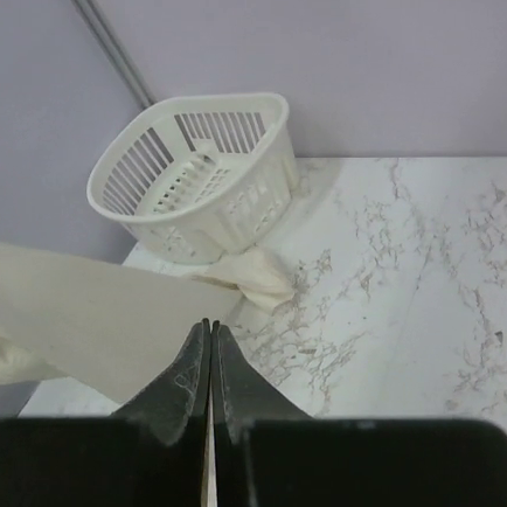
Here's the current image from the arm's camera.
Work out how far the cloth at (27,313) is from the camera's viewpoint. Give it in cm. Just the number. 38
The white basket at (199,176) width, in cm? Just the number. 41
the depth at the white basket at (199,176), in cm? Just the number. 103
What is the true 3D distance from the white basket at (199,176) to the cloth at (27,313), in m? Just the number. 0.70
